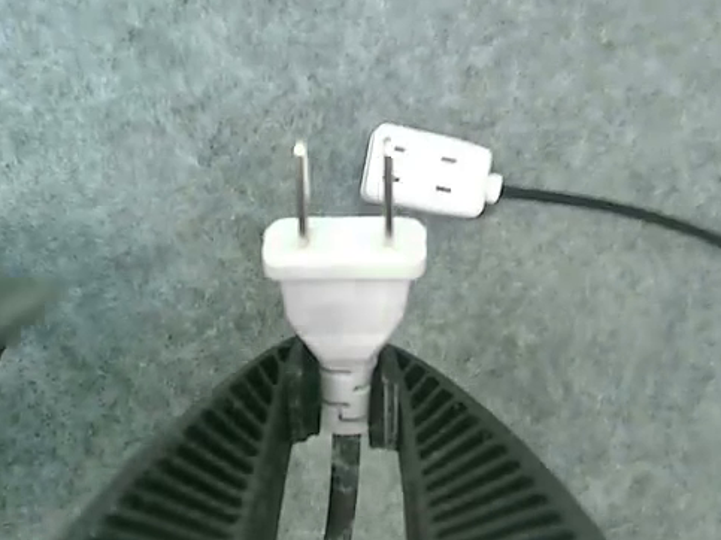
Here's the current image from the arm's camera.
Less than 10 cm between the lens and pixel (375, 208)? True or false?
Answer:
False
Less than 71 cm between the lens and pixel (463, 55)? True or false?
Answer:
True
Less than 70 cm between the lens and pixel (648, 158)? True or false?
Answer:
True
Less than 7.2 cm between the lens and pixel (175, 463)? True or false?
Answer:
False
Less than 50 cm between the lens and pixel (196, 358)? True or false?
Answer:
True
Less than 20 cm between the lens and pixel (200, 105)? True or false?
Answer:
False
